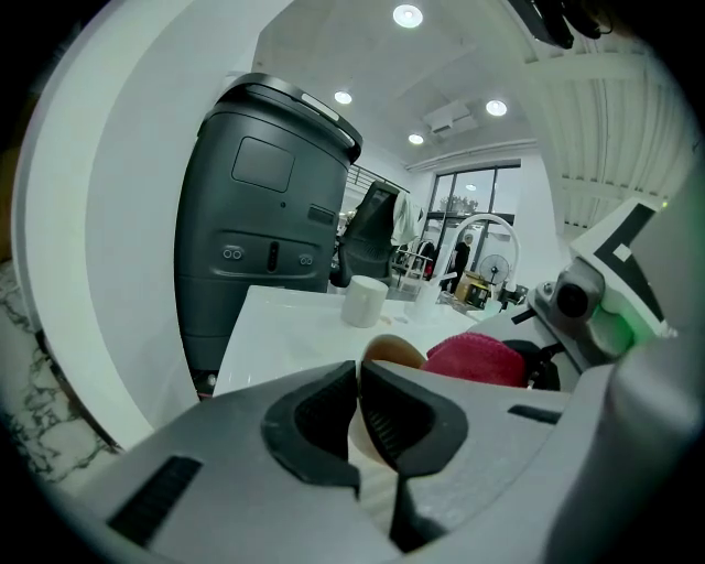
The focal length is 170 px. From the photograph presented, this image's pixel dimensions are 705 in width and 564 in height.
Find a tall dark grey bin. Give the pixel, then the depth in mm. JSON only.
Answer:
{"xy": [264, 221], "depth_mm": 423}

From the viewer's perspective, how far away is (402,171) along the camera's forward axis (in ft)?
19.151

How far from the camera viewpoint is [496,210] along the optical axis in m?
3.749

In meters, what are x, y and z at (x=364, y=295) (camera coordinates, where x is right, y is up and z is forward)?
(0.020, -0.029, 0.320)

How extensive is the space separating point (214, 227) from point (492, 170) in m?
6.784

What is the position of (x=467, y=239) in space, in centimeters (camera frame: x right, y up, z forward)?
(310.3, 113.0, 396.5)

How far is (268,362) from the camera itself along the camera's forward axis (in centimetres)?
17.6

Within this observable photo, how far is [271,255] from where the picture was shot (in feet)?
1.534

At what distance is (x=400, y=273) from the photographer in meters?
3.504

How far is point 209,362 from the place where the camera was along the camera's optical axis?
15.87 inches

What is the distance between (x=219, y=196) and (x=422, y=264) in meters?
3.860

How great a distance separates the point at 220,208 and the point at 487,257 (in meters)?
5.056

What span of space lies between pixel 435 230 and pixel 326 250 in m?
6.007

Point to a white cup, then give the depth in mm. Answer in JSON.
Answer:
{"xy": [364, 301], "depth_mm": 322}

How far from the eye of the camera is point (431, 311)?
469 mm

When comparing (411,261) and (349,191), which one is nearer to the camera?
(411,261)

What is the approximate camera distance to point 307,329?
0.915 ft

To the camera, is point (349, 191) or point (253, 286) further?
point (349, 191)

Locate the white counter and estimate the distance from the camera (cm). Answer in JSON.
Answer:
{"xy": [282, 325], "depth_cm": 26.0}
